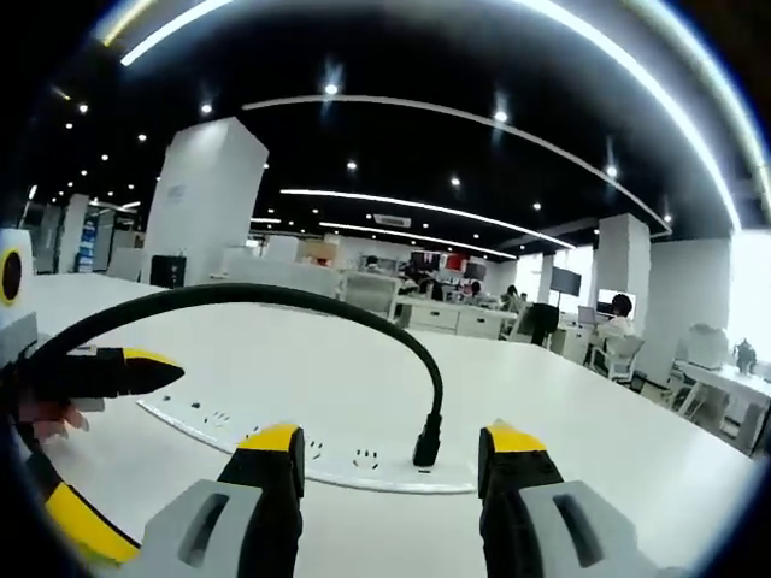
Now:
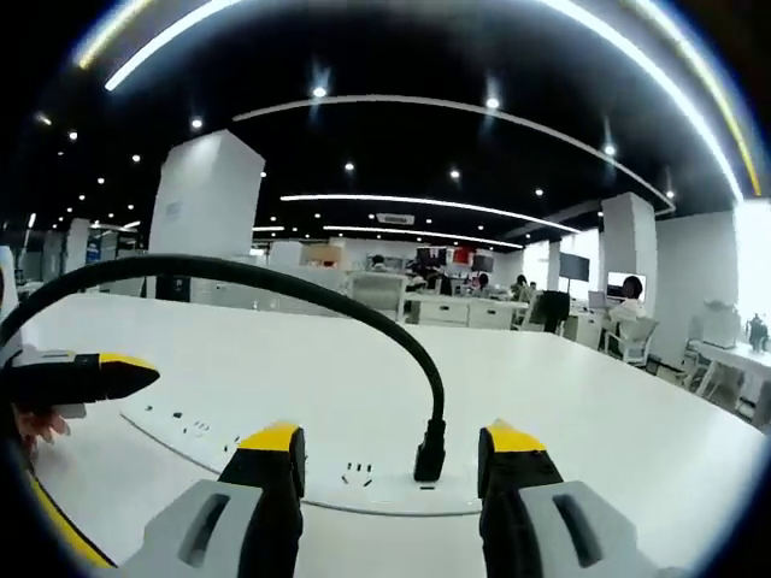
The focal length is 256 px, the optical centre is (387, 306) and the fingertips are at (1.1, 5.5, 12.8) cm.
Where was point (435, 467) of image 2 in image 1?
[431, 454]
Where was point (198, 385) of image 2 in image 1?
[212, 377]
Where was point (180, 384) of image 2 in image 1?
[198, 376]
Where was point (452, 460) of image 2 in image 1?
[448, 450]
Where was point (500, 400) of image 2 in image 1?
[489, 405]
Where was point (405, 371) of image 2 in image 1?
[404, 370]
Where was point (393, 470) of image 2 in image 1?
[395, 456]
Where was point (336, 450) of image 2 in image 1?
[345, 439]
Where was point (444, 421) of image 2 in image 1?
[441, 415]
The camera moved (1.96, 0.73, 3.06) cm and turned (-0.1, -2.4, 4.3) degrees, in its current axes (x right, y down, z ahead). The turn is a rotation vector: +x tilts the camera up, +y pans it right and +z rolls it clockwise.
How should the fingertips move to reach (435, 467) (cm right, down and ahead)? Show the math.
Same point in image 1: (431, 454)
Lens distortion: too large to triangulate
Depth by eye: about 13.6 cm
Right of the camera: about 3.0 cm
Down from the camera: about 10.2 cm
Offset = (right, down, depth) - fingertips = (3.0, 10.2, 13.6) - (1.1, 5.5, 12.8) = (1.9, 4.7, 0.8) cm
Would the fingertips close on that exact spot? no
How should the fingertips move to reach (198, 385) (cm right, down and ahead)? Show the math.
Same point in image 1: (212, 377)
Lens distortion: too large to triangulate
Depth by eye: about 22.4 cm
Right of the camera: about -21.8 cm
Down from the camera: about 9.1 cm
Offset = (right, down, depth) - fingertips = (-21.8, 9.1, 22.4) - (1.1, 5.5, 12.8) = (-22.9, 3.6, 9.6) cm
Would the fingertips close on that exact spot? no
